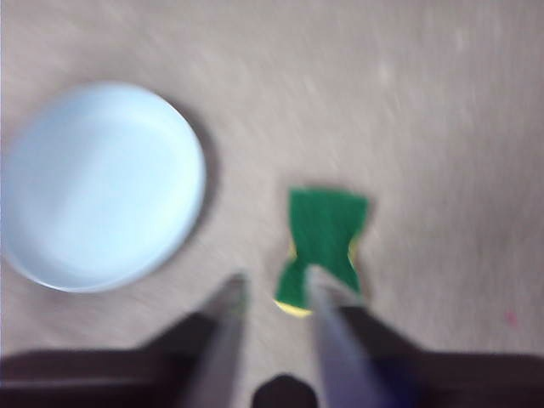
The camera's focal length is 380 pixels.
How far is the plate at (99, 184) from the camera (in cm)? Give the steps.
Physical span ≈ 20.3 cm
Edges: (104, 83), (104, 290)
Apparent span = 290 - 83 = 207 px
Distance = focal length × physical span / apparent span = 380 × 20.3 / 207 = 37.3 cm
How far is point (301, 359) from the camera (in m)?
0.312
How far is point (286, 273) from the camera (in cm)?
30.5
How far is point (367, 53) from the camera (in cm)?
39.8
